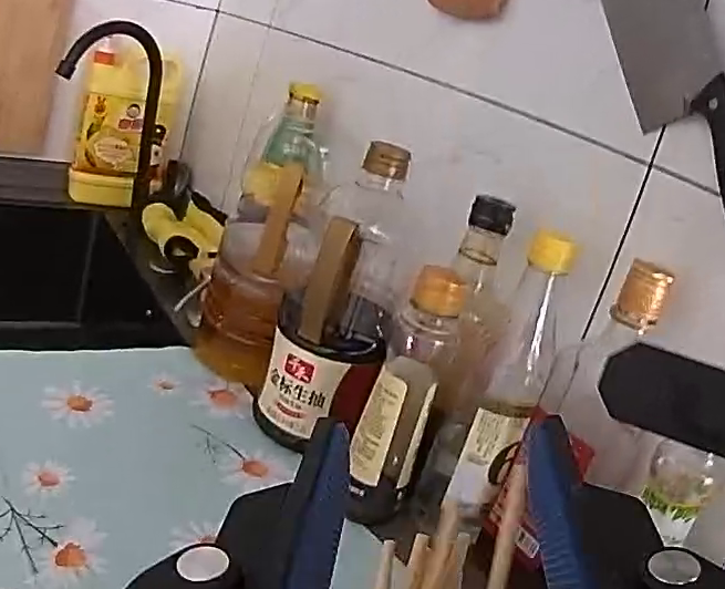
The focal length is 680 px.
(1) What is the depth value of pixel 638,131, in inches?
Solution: roughly 17.3 inches
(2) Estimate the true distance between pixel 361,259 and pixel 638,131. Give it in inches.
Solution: roughly 8.9 inches
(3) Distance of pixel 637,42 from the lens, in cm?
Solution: roughly 42.9 centimetres
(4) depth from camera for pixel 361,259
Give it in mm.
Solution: roughly 525 millimetres
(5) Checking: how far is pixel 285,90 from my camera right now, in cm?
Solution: roughly 82.1 centimetres
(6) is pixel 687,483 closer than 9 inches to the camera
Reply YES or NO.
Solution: NO
